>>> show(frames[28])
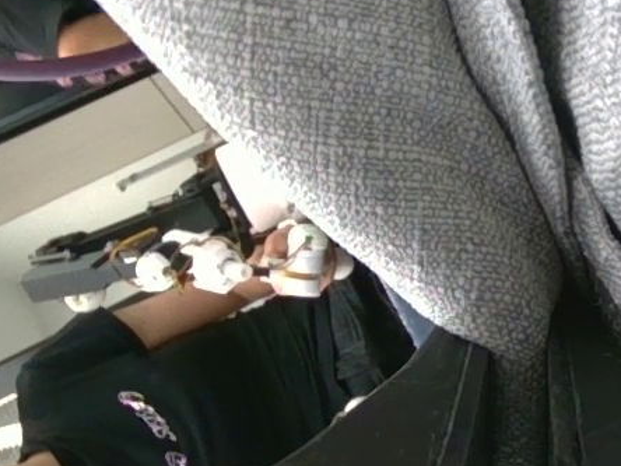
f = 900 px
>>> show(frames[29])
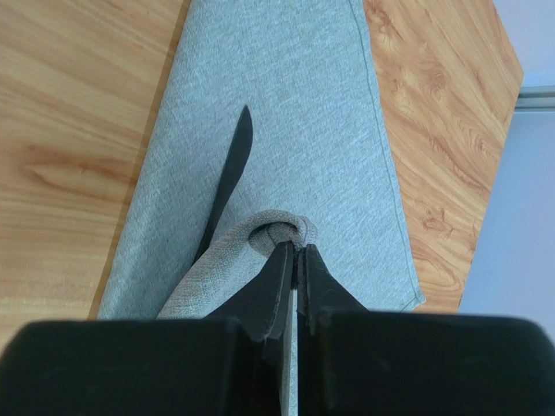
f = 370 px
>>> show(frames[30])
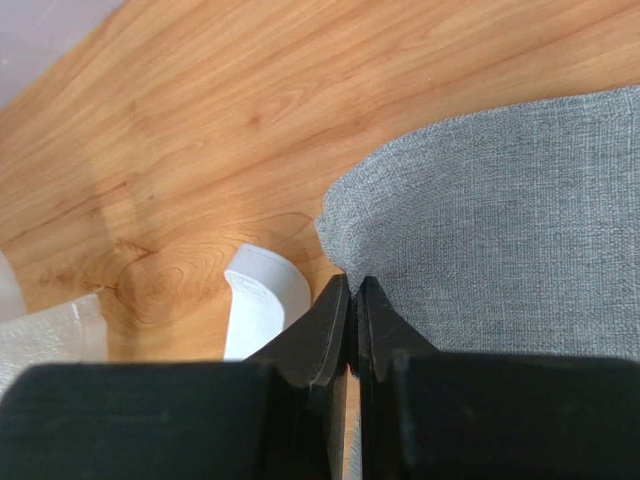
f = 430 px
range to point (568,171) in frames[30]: 127 mm
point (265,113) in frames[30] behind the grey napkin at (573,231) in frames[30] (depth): 69 mm
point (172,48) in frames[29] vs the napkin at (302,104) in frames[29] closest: point (172,48) in frames[29]
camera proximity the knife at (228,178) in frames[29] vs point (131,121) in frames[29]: point (131,121) in frames[29]
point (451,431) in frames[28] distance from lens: 86 mm
